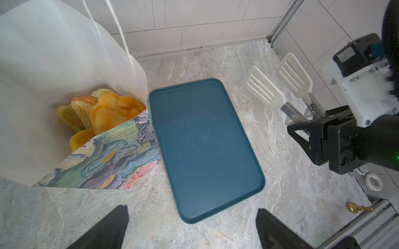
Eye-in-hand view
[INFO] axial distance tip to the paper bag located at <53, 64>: 19.0cm
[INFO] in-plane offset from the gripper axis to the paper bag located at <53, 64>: 22.2cm left, then 7.8cm up
